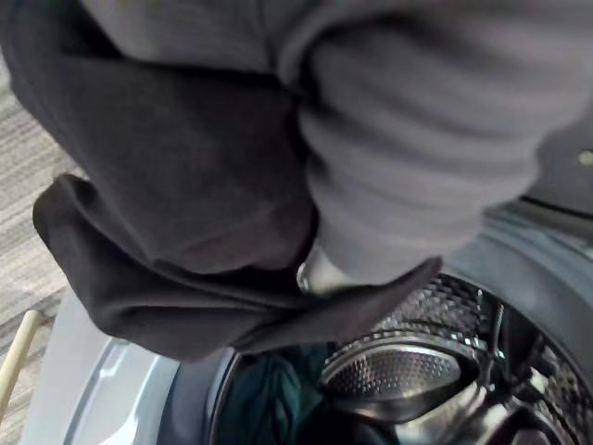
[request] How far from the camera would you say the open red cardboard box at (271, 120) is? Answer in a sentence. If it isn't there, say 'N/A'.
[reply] N/A
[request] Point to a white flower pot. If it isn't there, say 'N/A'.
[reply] N/A
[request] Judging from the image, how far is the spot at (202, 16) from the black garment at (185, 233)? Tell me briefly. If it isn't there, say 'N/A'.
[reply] Roughly 0.050 m in a straight line.
